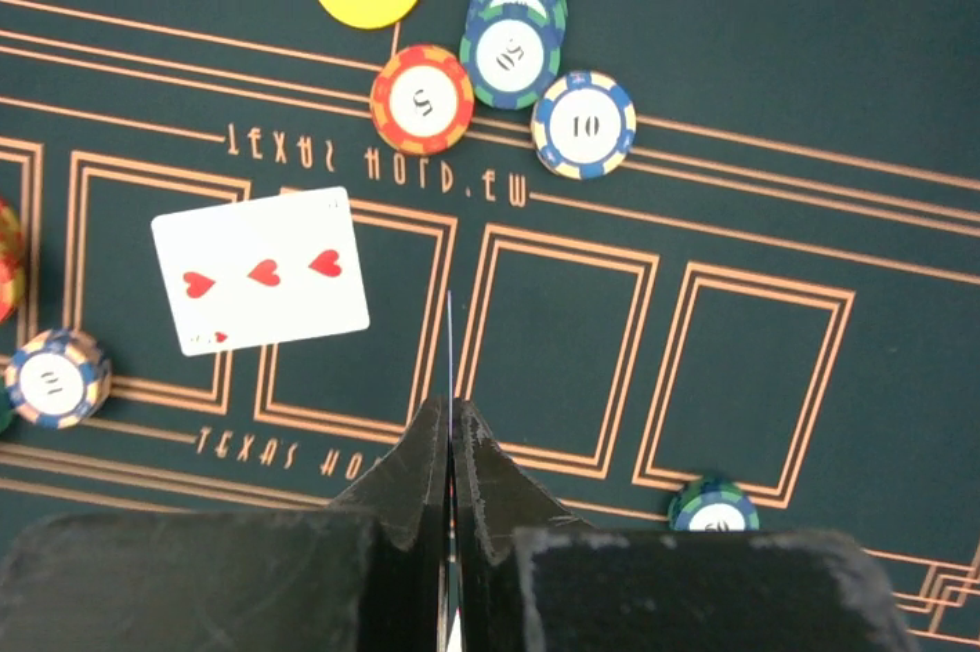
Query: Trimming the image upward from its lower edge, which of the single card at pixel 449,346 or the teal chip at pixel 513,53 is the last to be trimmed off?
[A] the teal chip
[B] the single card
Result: A
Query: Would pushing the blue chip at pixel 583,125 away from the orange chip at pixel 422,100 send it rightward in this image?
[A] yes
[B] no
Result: A
